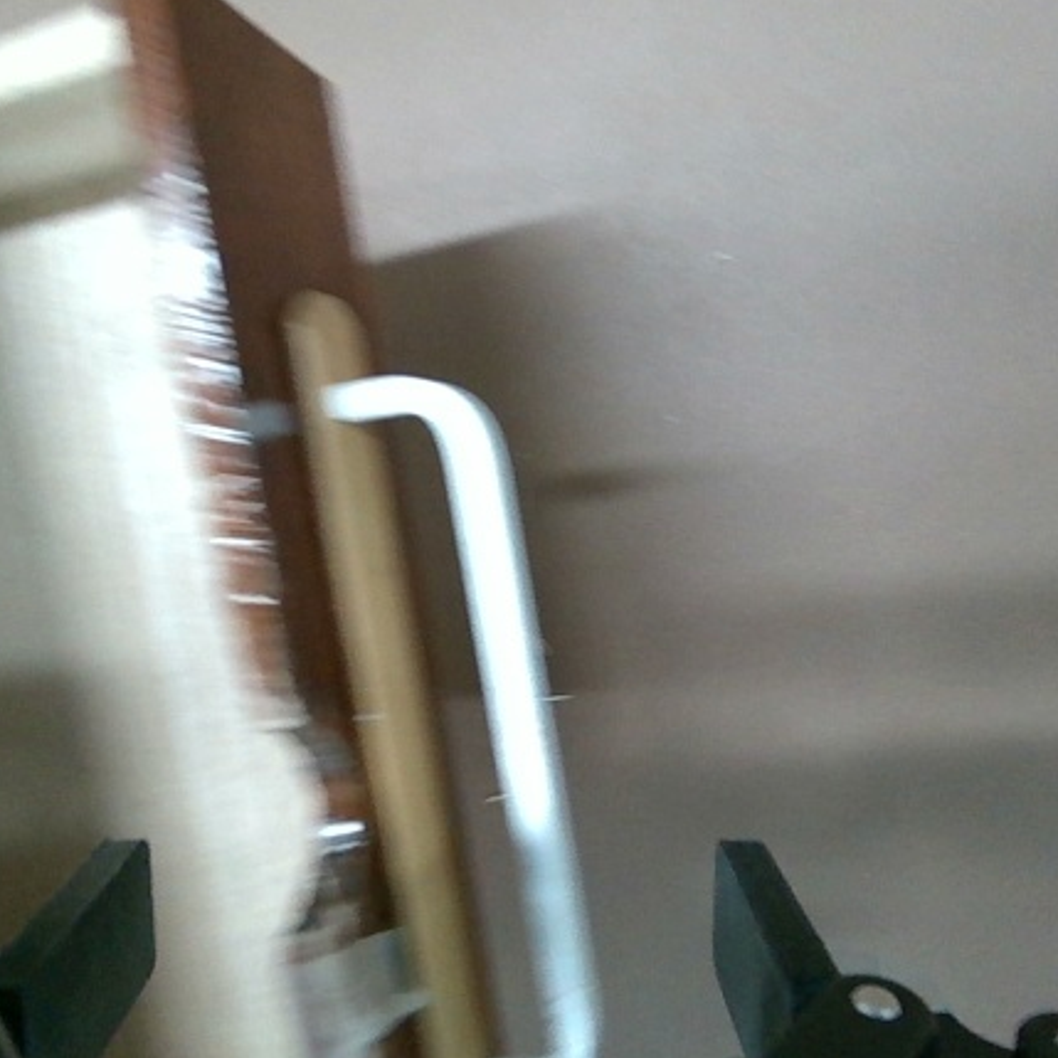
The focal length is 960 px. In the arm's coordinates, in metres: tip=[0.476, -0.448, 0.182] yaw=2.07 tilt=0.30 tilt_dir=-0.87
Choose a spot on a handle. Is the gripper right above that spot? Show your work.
Handle: pixel (521, 738)
Going straight down, the gripper lands at: (515, 745)
Offset right in the picture ≈ 0.000 m
Offset up in the picture ≈ 0.001 m
Picture right, in the arm's axes = (cos(yaw), sin(yaw)) = (cos(2.07), sin(2.07)) = (-0.479, 0.878)
Picture up, in the arm's axes = (-sin(yaw), cos(yaw)) = (-0.878, -0.479)
Move = offset right × picture right + offset up × picture up = 0.000 × (-0.479, 0.878) + 0.001 × (-0.878, -0.479) = (-0.001, 0.000) m
Target = tip + move = (0.476, -0.448) + (-0.001, 0.000) = (0.475, -0.448) m
Length of the move = √((-0.001)² + 0.000²) = 0.001 m
Lined up (within 0.02 m)? 0.001 < 0.02, so yes
